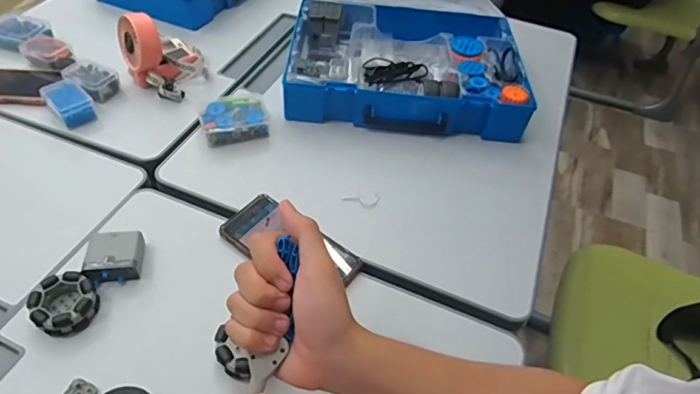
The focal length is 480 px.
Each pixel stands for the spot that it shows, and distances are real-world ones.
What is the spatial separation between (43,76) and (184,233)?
43.4 centimetres

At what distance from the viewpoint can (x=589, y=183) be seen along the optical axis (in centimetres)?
153.5

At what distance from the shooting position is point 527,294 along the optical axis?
1.821ft

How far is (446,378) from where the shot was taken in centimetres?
38.7

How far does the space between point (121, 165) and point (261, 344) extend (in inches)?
15.45

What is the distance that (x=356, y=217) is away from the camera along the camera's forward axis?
1.989 ft

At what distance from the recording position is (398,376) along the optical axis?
0.37 meters

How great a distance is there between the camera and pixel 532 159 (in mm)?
709

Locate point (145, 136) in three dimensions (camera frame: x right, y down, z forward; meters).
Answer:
(-0.289, -0.085, 0.663)

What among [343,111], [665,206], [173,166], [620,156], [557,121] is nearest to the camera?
[173,166]

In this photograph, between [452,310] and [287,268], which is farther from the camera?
[452,310]

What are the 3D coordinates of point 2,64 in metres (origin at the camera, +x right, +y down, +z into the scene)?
(-0.564, -0.214, 0.750)

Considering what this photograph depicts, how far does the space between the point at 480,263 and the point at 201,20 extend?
2.142 ft

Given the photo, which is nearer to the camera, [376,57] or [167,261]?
[167,261]

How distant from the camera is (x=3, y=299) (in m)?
0.49

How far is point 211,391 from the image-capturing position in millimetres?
438

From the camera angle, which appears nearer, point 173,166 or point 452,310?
point 452,310

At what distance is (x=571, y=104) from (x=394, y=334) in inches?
62.35

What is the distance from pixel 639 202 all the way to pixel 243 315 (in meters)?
1.48

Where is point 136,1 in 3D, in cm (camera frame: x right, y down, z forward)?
(-39.9, -36.4, 87.6)

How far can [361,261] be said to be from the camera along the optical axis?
549 millimetres

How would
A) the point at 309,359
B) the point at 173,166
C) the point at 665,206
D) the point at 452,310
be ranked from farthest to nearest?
the point at 665,206, the point at 173,166, the point at 452,310, the point at 309,359

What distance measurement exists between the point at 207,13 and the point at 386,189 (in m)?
0.52
